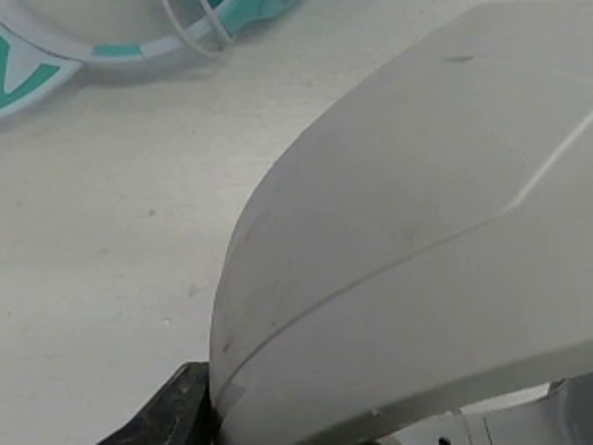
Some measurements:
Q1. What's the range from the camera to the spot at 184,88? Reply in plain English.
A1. 40.2 cm.

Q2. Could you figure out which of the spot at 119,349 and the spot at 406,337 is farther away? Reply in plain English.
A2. It's the spot at 119,349.

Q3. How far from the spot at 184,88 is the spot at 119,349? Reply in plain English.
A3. My estimate is 13.7 cm.

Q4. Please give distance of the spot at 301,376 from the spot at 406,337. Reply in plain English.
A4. It comes to 1.7 cm.

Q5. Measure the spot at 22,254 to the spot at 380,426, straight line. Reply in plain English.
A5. It comes to 33.8 cm.

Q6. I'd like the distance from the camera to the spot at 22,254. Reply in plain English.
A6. 39.2 cm from the camera.

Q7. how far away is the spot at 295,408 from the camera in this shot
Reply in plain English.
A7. 9.7 cm, roughly.

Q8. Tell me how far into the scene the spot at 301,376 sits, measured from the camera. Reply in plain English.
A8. It's 9.8 cm away.

